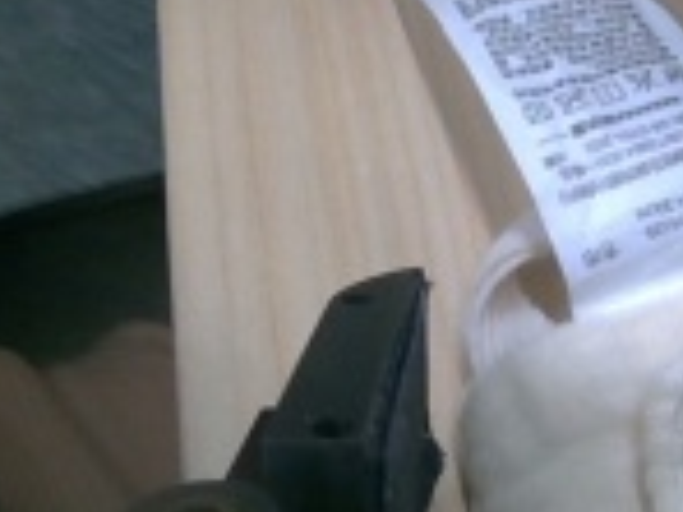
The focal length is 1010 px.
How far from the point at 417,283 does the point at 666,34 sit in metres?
0.065

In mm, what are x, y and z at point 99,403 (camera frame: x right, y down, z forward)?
(-55, 35, 248)

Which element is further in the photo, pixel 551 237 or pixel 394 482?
pixel 551 237

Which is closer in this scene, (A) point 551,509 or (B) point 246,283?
(A) point 551,509

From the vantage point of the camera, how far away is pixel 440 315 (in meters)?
0.126

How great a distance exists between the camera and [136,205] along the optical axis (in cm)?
35.1

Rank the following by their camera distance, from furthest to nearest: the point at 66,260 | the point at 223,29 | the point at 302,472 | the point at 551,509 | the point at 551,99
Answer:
the point at 66,260
the point at 223,29
the point at 551,99
the point at 551,509
the point at 302,472

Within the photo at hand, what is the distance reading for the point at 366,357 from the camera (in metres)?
0.082

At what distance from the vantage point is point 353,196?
0.139 meters

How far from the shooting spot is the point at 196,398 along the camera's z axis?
5.14 inches

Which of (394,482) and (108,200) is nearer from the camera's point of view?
(394,482)

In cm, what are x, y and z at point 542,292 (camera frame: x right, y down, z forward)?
(2.5, 0.5, 12.3)

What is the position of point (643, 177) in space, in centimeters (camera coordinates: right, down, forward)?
(3.8, -1.0, 12.3)

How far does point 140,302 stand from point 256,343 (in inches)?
7.72

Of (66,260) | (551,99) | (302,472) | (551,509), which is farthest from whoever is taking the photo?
(66,260)

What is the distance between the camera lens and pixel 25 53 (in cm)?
117.2

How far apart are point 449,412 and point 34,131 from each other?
3.463ft

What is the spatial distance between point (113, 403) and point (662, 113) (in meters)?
0.162

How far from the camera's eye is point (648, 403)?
0.112m

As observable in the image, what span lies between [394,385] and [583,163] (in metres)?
0.058

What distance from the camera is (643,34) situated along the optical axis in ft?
0.449

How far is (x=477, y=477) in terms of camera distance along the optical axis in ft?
0.376
